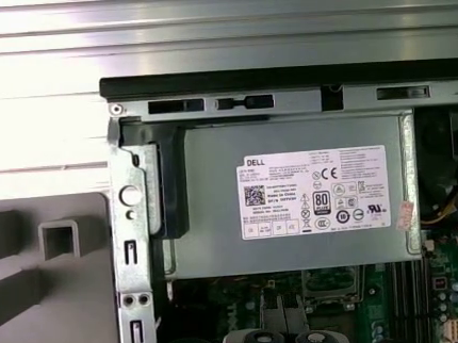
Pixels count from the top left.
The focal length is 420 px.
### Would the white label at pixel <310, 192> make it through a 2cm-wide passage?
no

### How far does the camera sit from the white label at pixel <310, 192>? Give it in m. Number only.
0.217

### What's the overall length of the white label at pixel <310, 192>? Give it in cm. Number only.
7.7

